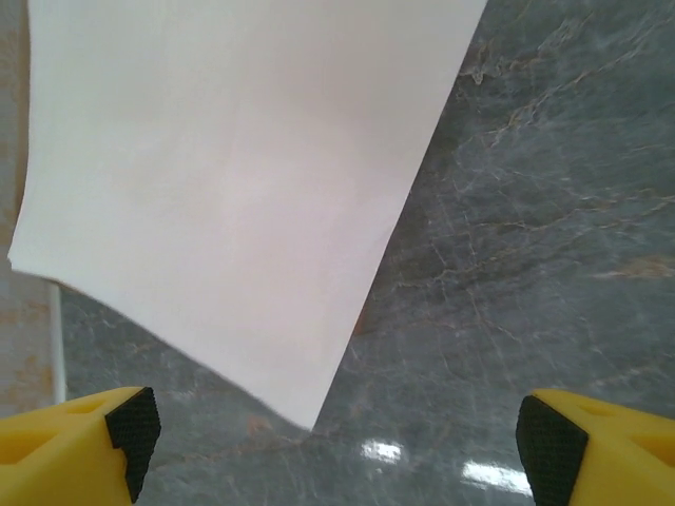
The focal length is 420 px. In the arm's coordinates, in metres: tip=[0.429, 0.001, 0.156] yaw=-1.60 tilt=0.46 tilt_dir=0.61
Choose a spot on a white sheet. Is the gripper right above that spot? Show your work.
White sheet: at (228, 148)
Where the gripper would land: (414, 294)
Error right in the image ≈ -0.077 m
Error up in the image ≈ 0.076 m
Image right, in the arm's axes = (cos(yaw), sin(yaw)) = (cos(-1.60), sin(-1.60)) = (-0.029, -1.000)
Image up, in the arm's axes = (-sin(yaw), cos(yaw)) = (1.000, -0.029)
Move = error right × image right + error up × image up = -0.077 × (-0.029, -1.000) + 0.076 × (1.000, -0.029) = (0.078, 0.075) m
Goal = tip + move = (0.429, 0.001) + (0.078, 0.075) = (0.507, 0.076) m
Length of the move = √(0.078² + 0.075²) = 0.108 m
Lined up (within 0.02 m)? 0.108 ≥ 0.02, so no
